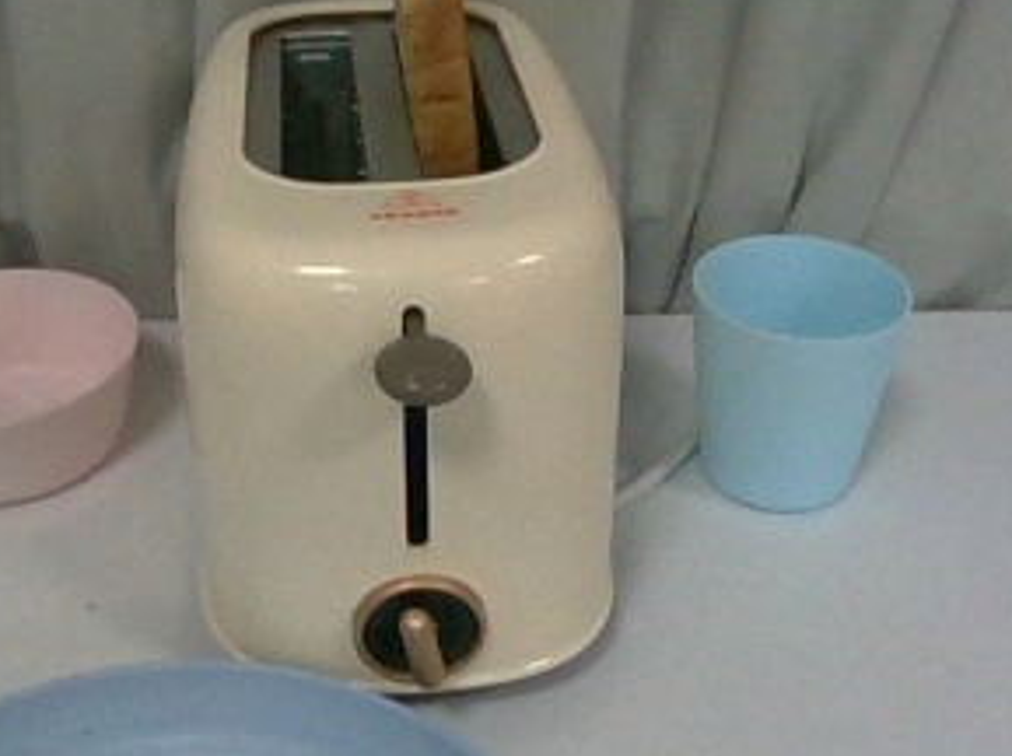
How about the cream toaster, does it exceed 0.2 metres across?
No.
